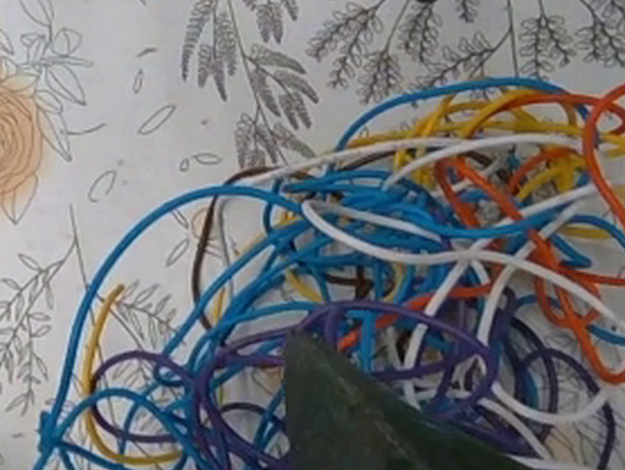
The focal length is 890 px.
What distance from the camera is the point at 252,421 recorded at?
23.2 centimetres

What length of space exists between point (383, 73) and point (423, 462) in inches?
6.67

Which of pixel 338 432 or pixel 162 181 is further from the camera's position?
pixel 162 181

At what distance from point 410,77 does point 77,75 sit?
0.096 metres

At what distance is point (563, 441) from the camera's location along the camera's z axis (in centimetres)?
22.5

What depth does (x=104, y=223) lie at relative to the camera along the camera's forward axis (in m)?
0.248

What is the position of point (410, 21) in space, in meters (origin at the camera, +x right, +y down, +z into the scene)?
(0.026, -0.058, 0.250)

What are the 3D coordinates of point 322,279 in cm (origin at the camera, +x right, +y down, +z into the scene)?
(0.2, 1.1, 22.8)

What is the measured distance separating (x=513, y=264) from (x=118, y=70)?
133mm

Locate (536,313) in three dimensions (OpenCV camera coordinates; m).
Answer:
(0.054, 0.020, 0.231)

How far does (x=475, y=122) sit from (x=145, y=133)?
9.5 cm

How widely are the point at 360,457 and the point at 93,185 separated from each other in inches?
6.61

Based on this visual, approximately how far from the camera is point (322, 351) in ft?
0.440

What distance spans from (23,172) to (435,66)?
0.395 ft

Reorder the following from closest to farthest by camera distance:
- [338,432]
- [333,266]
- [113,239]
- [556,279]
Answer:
[338,432] → [556,279] → [333,266] → [113,239]

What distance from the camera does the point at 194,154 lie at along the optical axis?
0.249m

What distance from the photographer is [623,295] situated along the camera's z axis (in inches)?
9.08

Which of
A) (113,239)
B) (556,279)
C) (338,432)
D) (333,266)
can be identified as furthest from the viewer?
(113,239)

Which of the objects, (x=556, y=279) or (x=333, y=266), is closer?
(x=556, y=279)

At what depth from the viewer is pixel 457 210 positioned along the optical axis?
0.677 feet

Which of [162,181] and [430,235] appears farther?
[162,181]

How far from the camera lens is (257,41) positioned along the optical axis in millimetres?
254

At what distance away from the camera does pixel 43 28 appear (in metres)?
0.262
